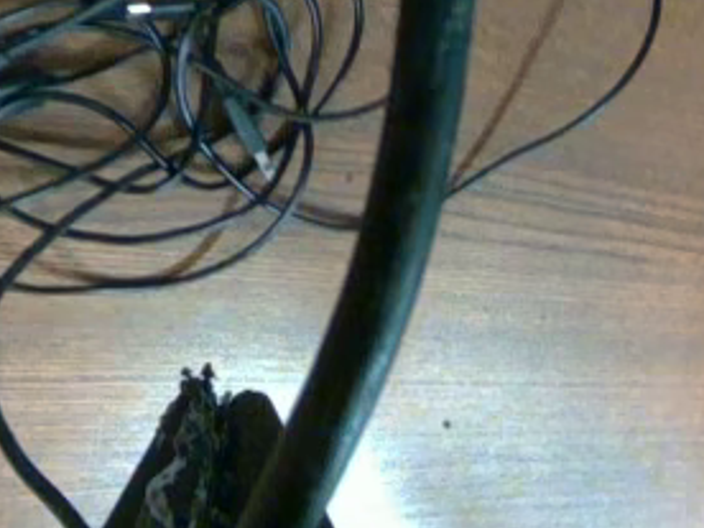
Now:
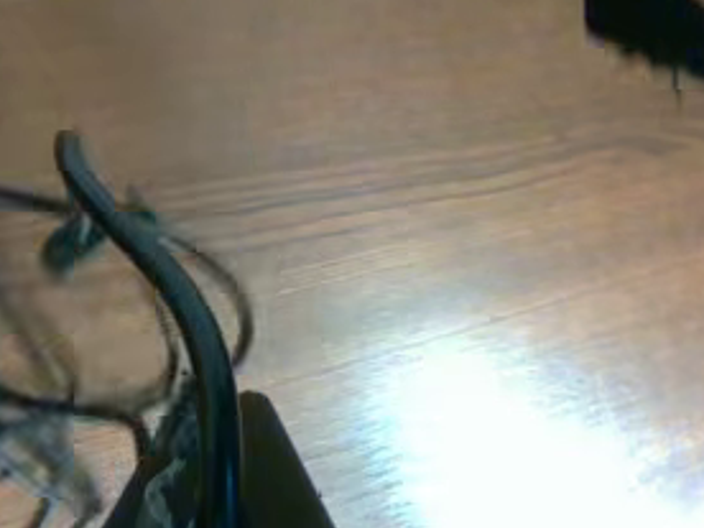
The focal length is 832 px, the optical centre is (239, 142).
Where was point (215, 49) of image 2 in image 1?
[603, 34]
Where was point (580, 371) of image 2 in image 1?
out of view
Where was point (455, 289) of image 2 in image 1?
[695, 345]
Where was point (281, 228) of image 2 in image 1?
[585, 236]
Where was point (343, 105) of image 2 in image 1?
[683, 133]
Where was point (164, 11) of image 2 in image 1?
out of view
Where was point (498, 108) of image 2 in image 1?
out of view
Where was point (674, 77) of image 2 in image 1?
out of view
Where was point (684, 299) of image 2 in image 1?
out of view
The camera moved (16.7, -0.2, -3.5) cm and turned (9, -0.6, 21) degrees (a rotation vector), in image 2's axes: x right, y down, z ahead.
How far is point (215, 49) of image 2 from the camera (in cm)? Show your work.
Same point in image 1: (603, 34)
Lens distortion: small
With the camera's turn undone = (603, 34) rotated by (-9, 0.6, -21) degrees = (567, 40)
Shift in x = 567 − 215 = 352 px
Pixels from centre = 567 − 239 = 328 px
Depth = (focal length × move right − pixels from centre × move ahead) / shift = (832 × 16.7 − 328 × (-3.5)) / 352 = (13894.4 − (-1148)) / 352 = 15042.4 / 352 = 42.7 cm
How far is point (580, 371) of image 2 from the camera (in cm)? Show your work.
Same point in image 1: out of view, so can't triangulate
Estimated depth ≈ 49.1 cm
